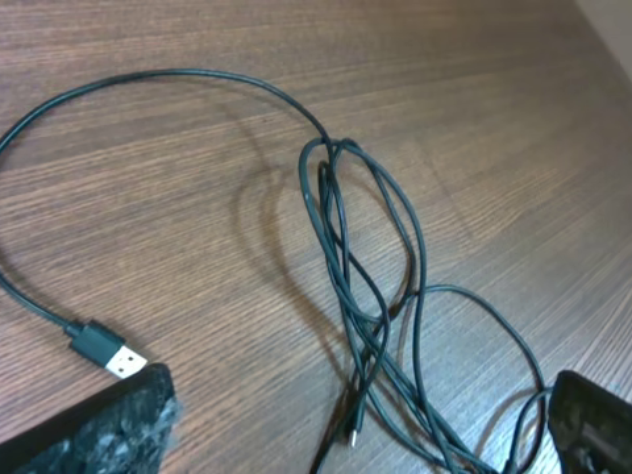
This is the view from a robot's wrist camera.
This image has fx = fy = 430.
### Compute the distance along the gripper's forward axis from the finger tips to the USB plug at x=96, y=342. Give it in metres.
0.071 metres from the fingertips.

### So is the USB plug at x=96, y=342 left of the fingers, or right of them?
I'd say left.

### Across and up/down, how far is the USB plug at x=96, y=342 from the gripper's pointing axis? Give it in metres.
Go 0.115 metres left and 0.048 metres down.

